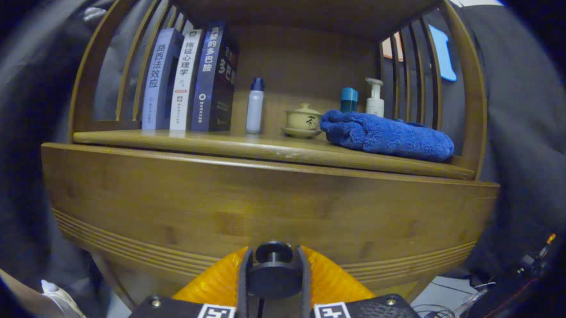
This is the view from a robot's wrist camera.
Tell which is farther away: the pump bottle near (375, 98) or the round dark knob near (274, 269). Use a full sentence.
Between the pump bottle near (375, 98) and the round dark knob near (274, 269), the more distant from the lens is the pump bottle.

Please tell me the depth of the folded blue towel near (388, 134) as seen from the camera. Use a full sentence.
Seen from the camera, the folded blue towel near (388, 134) lies at a depth of 0.230 m.

Along the viewing direction, how far away is the teal container near (349, 100)? Use a full sentence.
The range from the camera to the teal container near (349, 100) is 0.443 m.

Tell me how far into the scene the lidded ceramic cup near (302, 120) sits, measured from the camera. Use a full sentence.
From the lens, the lidded ceramic cup near (302, 120) is about 0.422 m away.

From this vantage point, how far off is the small white bottle near (254, 106)? Use a full sentence.
The image puts the small white bottle near (254, 106) at a depth of 0.428 m.

Roughly how far is the small white bottle near (254, 106) from the lidded ceramic cup near (302, 120) in the actual scene? Use a full sentence.
From the small white bottle near (254, 106) to the lidded ceramic cup near (302, 120) it is 0.106 m.

What is the distance between the teal container near (349, 100) and the pump bottle near (375, 98), measured point to point? Reply in plain English.
Straight-line distance, the teal container near (349, 100) to the pump bottle near (375, 98): 0.074 m.

